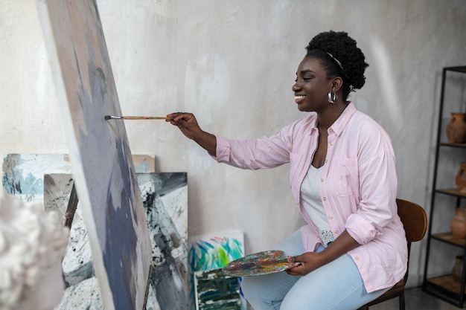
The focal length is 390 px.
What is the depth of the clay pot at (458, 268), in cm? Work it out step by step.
Endpoints: (459, 255), (456, 280)
Actual size ≈ 18.7 cm
Size in pixels = √((459 - 456)² + (280 - 255)²) = 25 px
Distance from the camera = focal length × actual size / size in pixels = 390 × 18.7 / 25 = 291.7 cm
